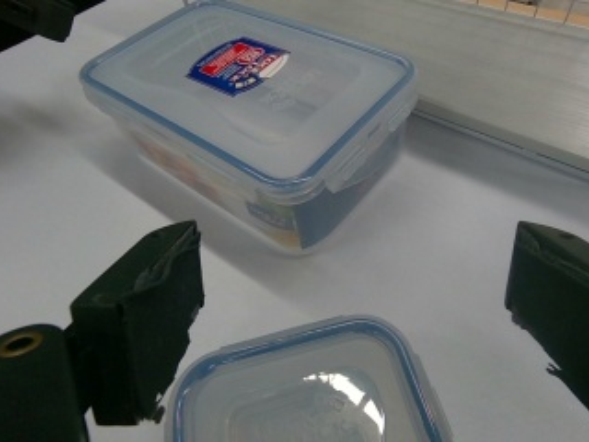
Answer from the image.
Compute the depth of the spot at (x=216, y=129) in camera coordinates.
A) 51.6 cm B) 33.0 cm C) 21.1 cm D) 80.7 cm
C
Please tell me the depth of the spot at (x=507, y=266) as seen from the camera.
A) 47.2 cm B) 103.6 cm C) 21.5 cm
C
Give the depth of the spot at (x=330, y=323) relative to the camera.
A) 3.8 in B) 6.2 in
B
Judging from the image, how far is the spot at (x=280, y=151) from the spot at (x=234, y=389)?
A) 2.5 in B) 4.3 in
B
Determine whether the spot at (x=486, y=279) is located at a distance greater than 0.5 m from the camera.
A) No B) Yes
A
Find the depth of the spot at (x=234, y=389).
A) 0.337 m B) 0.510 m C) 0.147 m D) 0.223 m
C
